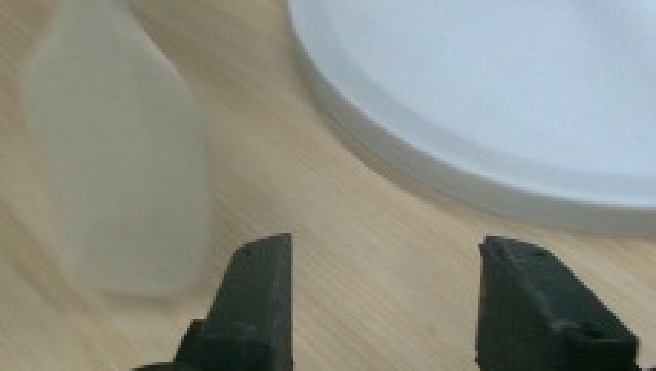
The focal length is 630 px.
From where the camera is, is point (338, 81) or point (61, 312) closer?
point (61, 312)

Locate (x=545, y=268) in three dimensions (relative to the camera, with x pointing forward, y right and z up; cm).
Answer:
(8.8, 3.1, -1.2)

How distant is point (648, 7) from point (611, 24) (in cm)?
1.6

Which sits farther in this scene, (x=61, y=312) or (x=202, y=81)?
(x=202, y=81)

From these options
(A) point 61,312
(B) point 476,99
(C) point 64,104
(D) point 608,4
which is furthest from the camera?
(D) point 608,4

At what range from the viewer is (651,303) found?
0.502 ft

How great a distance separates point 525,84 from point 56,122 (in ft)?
0.425

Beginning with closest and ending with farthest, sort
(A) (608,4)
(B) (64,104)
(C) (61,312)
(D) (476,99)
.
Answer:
(B) (64,104) → (C) (61,312) → (D) (476,99) → (A) (608,4)

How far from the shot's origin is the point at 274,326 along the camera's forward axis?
0.076m

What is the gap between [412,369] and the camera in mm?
146

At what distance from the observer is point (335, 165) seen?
0.188 m

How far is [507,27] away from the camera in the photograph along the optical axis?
206mm

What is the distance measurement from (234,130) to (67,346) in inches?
3.18

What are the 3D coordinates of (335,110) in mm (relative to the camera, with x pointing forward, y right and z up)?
(195, 2, 22)

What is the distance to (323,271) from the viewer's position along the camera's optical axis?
0.541 ft

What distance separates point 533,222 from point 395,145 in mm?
44

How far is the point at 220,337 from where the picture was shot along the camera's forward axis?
2.83 inches

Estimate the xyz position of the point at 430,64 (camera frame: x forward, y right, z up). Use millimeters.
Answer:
(198, 32, 37)

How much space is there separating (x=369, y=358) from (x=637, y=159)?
0.295ft

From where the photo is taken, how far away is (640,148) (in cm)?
17.1

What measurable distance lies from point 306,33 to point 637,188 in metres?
0.110

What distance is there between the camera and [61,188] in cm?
15.0

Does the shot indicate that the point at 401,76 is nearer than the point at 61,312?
No
